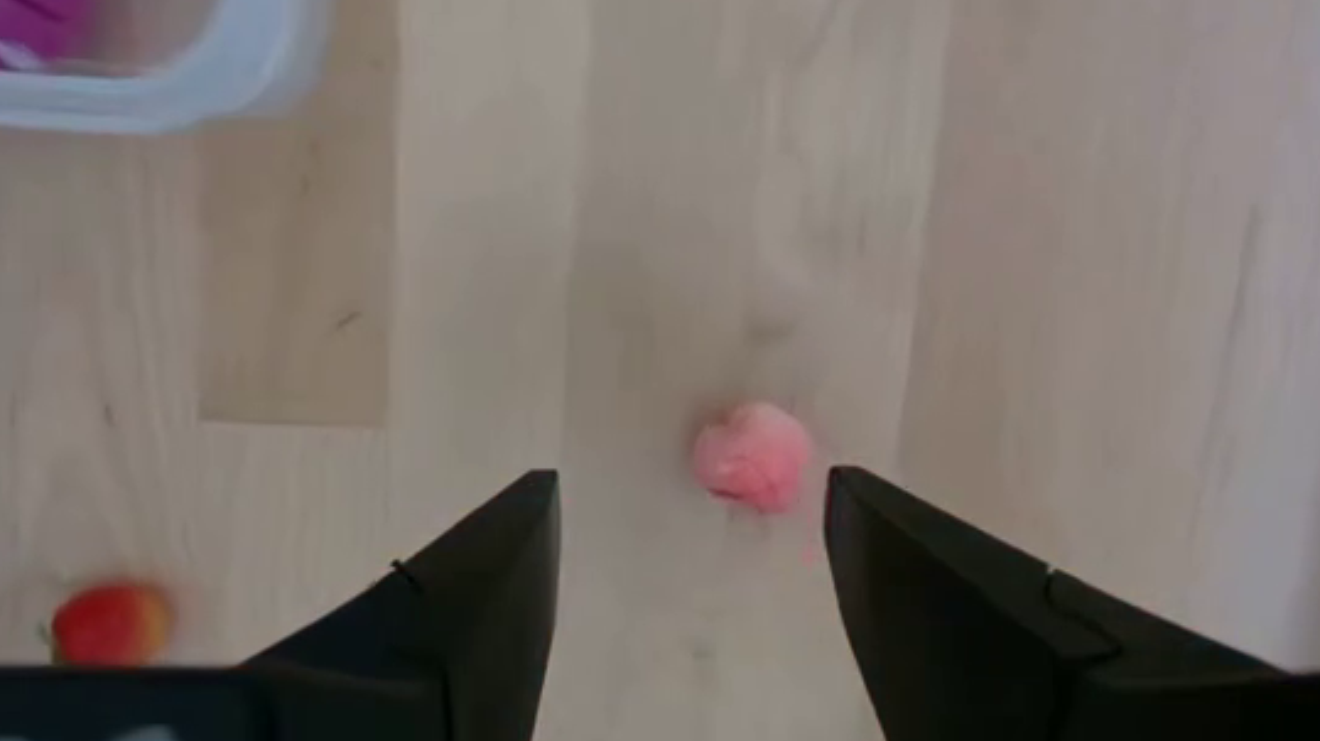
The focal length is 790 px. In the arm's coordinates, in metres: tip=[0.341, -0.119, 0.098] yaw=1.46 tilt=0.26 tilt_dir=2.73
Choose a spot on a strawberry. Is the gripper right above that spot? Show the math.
Strawberry: at (111, 621)
Where the gripper would land: (623, 390)
Error right in the image ≈ -0.134 m
Error up in the image ≈ -0.058 m
Image right, in the arm's axes = (cos(yaw), sin(yaw)) = (cos(1.46), sin(1.46)) = (0.111, 0.994)
Image up, in the arm's axes = (-sin(yaw), cos(yaw)) = (-0.994, 0.111)
Move = error right * image right + error up * image up = -0.134 * (0.111, 0.994) + (-0.058) * (-0.994, 0.111) = (0.043, -0.140) m
Target = tip + move = (0.341, -0.119) + (0.043, -0.140) = (0.384, -0.259) m
Length of the move = sqrt(0.043^2 + (-0.140)^2) = 0.146 m
Lined up (within 0.02 m)? 0.146 >= 0.02, so no
